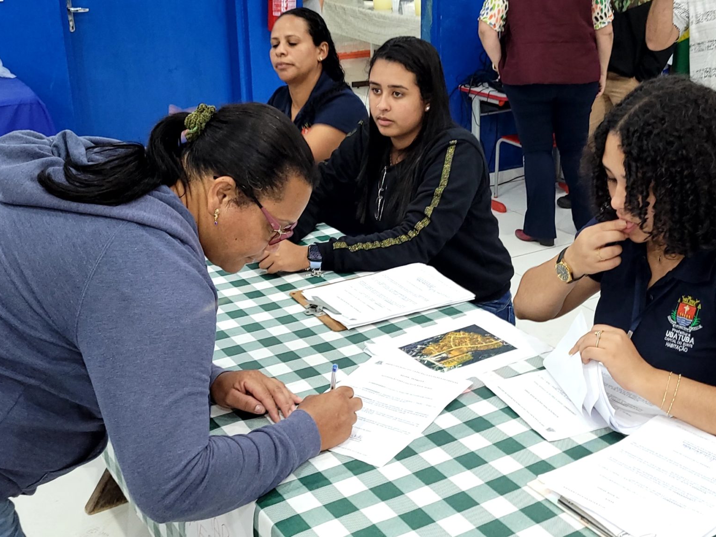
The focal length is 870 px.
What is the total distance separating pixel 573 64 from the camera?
4122 mm

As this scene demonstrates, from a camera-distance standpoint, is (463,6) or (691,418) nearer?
(691,418)

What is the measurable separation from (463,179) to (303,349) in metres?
0.80

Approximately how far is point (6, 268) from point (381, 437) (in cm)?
61

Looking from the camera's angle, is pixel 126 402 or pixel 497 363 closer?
pixel 126 402

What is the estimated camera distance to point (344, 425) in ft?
4.51

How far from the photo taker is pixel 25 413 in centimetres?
122

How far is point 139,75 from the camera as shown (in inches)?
210

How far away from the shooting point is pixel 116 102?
5331mm

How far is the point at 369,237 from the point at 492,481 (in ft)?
3.43

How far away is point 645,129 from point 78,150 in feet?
3.00

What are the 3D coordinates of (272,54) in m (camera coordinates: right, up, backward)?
(-0.31, 0.77, -3.16)

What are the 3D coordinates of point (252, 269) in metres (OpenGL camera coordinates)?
(-0.26, 0.00, -2.18)

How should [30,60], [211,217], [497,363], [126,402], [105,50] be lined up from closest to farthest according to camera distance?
[126,402]
[211,217]
[497,363]
[30,60]
[105,50]

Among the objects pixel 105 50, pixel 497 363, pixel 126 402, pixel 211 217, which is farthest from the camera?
pixel 105 50

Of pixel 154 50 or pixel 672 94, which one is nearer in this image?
pixel 672 94

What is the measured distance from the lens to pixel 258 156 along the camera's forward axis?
127 centimetres

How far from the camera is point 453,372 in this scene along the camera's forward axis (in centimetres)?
159

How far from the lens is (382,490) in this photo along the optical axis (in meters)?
1.26

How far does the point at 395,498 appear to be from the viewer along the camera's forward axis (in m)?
1.24

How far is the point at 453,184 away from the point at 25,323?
1.37 meters

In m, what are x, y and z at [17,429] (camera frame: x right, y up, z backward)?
(-0.47, -0.22, -1.23)

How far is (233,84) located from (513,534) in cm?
485
